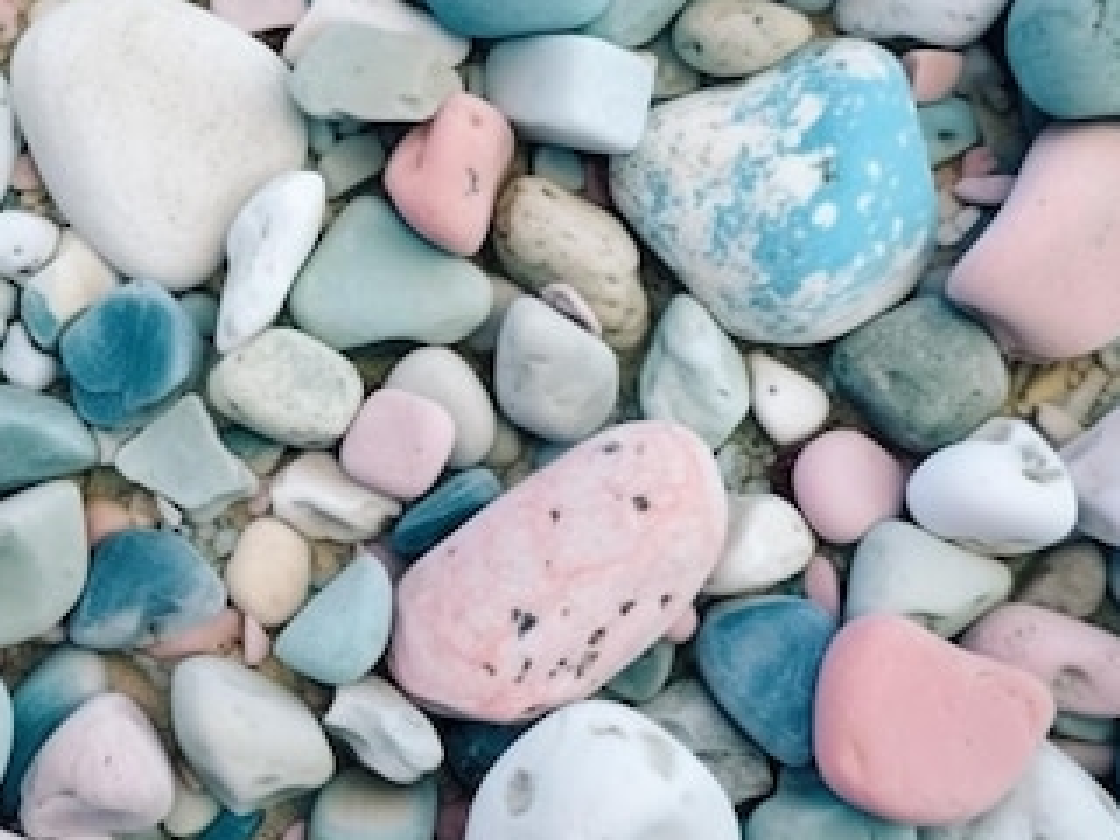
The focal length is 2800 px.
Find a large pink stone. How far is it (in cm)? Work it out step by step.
Position in the image: (561, 575)
Endpoints: (411, 694), (712, 460)
Apparent size = √((712 - 411)² + (694 - 460)²) = 381 px
Actual size ≈ 5.4 cm
Depth = focal length × actual size / apparent size = 2800 × 5.4 / 381 = 39.7 cm
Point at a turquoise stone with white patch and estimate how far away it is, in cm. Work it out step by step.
Position in the image: (789, 194)
Endpoints: (635, 232), (925, 155)
Apparent size = √((925 - 635)² + (232 - 155)²) = 300 px
Actual size ≈ 4.4 cm
Depth = focal length × actual size / apparent size = 2800 × 4.4 / 300 = 41.1 cm
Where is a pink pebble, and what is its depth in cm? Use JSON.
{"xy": [1086, 236], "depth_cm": 40.3}
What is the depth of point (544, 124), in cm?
40.7
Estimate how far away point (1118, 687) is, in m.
0.405
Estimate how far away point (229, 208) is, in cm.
40.9
